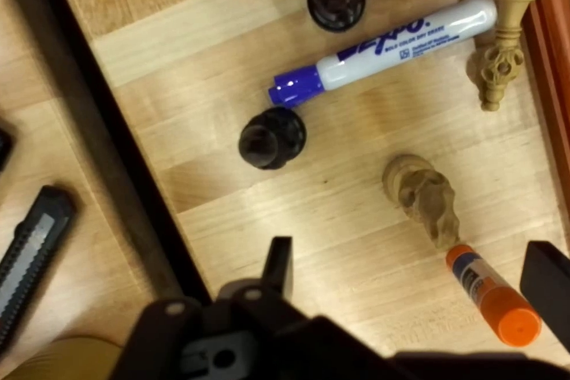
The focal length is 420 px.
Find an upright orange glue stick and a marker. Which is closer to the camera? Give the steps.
Upright orange glue stick: pixel (493, 295), depth ~ 18.7 cm
Marker: pixel (389, 52), depth ~ 21.5 cm
Comparison: 18.7 < 21.5
Closer: upright orange glue stick
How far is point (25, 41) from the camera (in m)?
0.23
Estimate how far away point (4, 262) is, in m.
0.26
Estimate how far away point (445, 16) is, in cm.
21.0
